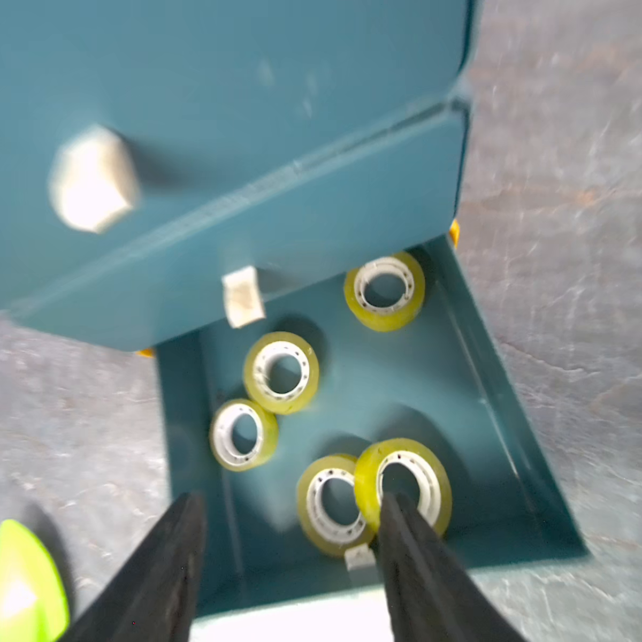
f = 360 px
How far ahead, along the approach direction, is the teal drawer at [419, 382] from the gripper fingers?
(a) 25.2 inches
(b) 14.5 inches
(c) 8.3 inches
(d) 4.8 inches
(d)

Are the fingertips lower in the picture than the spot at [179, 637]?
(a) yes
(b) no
(b)

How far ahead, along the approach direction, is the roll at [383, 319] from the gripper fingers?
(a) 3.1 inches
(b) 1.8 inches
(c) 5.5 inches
(c)

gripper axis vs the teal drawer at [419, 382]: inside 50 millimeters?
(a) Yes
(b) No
(b)

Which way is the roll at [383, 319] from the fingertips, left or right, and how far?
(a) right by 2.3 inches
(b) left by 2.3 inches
(a)

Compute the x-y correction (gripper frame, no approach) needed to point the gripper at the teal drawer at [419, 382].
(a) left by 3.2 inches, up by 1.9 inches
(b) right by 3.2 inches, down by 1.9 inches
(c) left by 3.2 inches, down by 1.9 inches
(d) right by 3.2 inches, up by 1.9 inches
(b)

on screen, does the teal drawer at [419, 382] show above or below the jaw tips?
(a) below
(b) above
(b)

